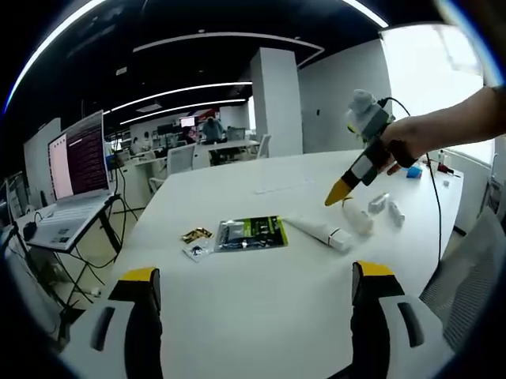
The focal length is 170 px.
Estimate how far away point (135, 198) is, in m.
2.182
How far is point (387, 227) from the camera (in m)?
0.326
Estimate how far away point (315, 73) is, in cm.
307.6
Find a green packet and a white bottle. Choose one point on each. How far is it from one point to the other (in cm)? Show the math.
Green packet: pixel (255, 233), depth ≈ 38.5 cm
White bottle: pixel (359, 219), depth ≈ 33.4 cm
Difference in the image plane ≈ 24.4 cm
Depth difference = 38.5 - 33.4 = 5.1 cm
Distance = √(difference in the image plane² + depth difference²) = √(24.4² + 5.1²) = 24.9 cm
